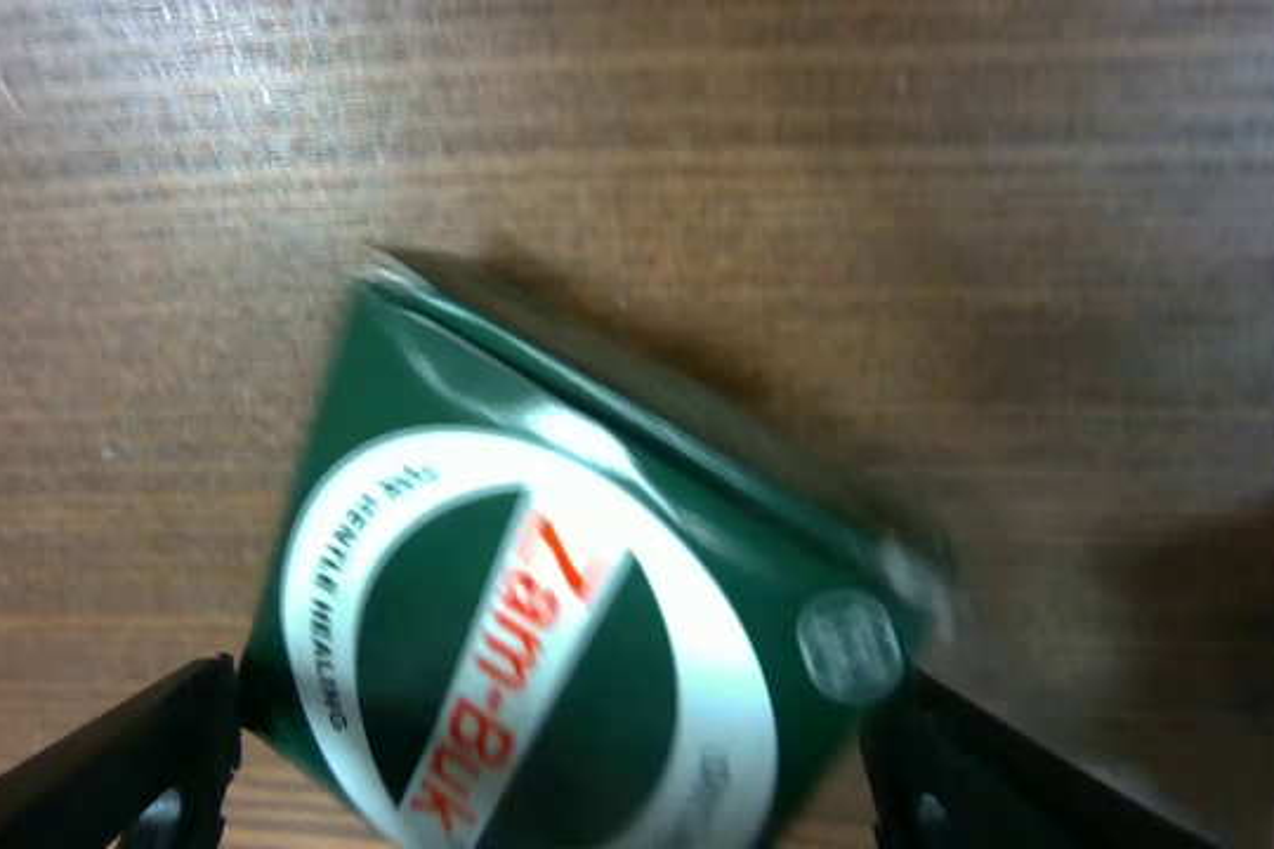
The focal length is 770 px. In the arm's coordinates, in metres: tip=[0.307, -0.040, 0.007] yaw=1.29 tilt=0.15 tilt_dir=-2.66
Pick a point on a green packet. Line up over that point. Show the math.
Green packet: pixel (598, 609)
Going straight down, the gripper lands at: (551, 698)
Offset right in the image ≈ 0.006 m
Offset up in the image ≈ 0.018 m
Image right, in the arm's axes = (cos(yaw), sin(yaw)) = (cos(1.29), sin(1.29)) = (0.277, 0.961)
Image up, in the arm's axes = (-sin(yaw), cos(yaw)) = (-0.961, 0.277)
Move = offset right · image right + offset up · image up = 0.006 · (0.277, 0.961) + 0.018 · (-0.961, 0.277) = (-0.016, 0.011) m
Target = tip + move = (0.307, -0.040) + (-0.016, 0.011) = (0.291, -0.029) m
Distance to move = √((-0.016)² + 0.011²) = 0.019 m
Lined up before the move (within 0.02 m)? 0.019 < 0.02, so yes
